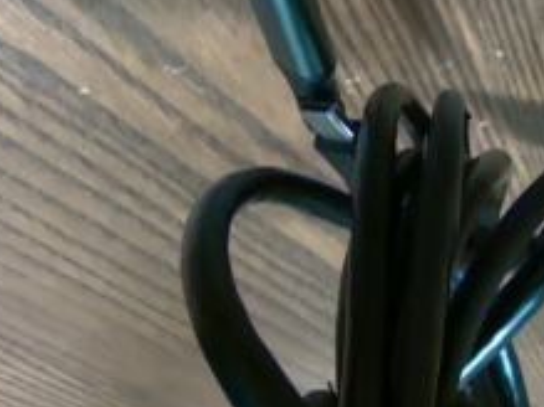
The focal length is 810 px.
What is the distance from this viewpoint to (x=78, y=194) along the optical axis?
191 mm

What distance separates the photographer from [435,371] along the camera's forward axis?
8.6 centimetres

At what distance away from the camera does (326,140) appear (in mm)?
170

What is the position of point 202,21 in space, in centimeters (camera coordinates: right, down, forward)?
(-1.2, -3.3, 14.9)

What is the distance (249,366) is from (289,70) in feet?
0.28

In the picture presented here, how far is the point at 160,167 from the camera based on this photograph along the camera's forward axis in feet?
0.60

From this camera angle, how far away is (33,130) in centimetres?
17.3

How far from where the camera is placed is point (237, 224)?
203mm

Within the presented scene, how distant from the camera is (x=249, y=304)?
0.781 ft

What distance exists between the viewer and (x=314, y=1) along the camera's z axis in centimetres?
14.2

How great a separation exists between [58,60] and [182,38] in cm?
2.3

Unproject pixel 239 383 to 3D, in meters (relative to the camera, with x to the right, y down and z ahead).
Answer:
(-0.003, 0.017, 0.079)

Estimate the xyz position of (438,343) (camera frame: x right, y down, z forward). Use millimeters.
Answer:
(18, 15, 88)

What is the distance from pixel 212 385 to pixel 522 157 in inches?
5.63

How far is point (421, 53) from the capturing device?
0.16m

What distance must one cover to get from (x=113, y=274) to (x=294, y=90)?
0.08 metres
